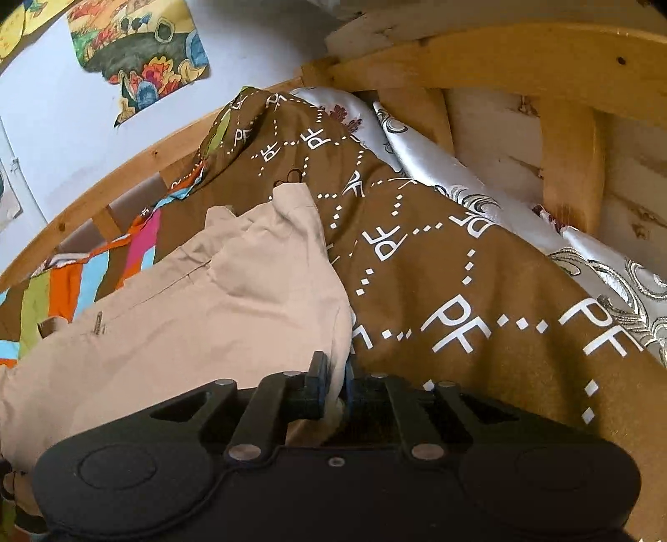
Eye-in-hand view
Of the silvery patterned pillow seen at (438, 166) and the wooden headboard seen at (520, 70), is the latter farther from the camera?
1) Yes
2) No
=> 2
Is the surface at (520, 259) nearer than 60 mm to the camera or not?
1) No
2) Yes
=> 1
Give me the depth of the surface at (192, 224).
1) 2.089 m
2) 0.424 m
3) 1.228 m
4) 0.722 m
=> 2
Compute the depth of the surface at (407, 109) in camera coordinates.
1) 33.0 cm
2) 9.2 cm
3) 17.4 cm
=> 1
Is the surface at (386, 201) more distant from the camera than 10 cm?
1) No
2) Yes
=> 2
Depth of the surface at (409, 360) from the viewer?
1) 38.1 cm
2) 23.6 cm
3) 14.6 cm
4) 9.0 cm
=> 3
